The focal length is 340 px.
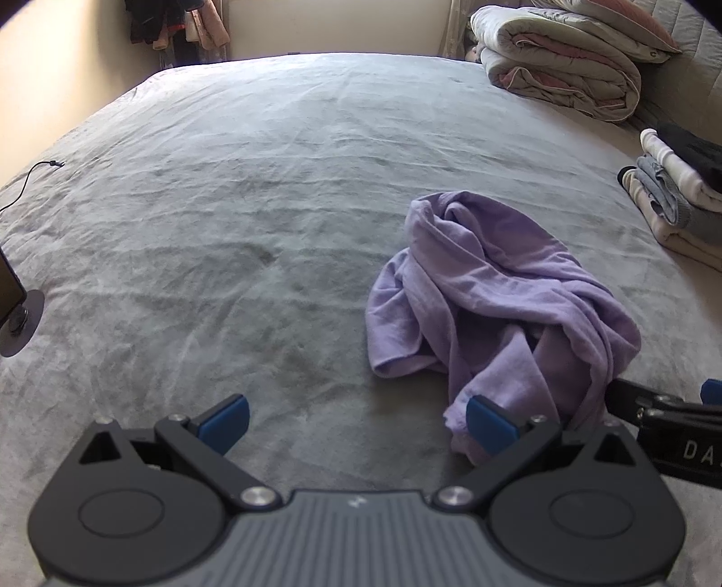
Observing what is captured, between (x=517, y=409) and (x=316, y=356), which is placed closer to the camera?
(x=517, y=409)

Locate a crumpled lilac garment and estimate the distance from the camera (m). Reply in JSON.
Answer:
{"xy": [492, 298], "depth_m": 0.174}

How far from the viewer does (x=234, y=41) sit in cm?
168.8

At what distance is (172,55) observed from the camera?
5.163 ft

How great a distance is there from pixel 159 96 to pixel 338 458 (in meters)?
1.164

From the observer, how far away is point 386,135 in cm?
42.6

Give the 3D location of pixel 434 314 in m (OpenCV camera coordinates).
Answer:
(0.045, -0.002, 0.192)

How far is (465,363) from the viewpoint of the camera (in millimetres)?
179

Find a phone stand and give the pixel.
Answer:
(18, 311)

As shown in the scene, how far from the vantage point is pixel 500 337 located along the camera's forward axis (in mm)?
170

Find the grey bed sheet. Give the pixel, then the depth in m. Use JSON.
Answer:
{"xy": [225, 189], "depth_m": 0.334}

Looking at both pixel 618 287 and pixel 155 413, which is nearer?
pixel 155 413

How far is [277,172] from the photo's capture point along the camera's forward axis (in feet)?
1.165

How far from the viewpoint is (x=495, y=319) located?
17.6 cm

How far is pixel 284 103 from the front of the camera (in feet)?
1.807

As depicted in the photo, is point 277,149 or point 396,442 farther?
point 277,149

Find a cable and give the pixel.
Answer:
(56, 163)

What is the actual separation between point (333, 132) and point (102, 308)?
0.379 meters

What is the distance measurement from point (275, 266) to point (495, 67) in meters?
0.958

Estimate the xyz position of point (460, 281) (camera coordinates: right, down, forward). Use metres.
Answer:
(0.061, -0.021, 0.192)

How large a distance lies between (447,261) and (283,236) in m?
0.145
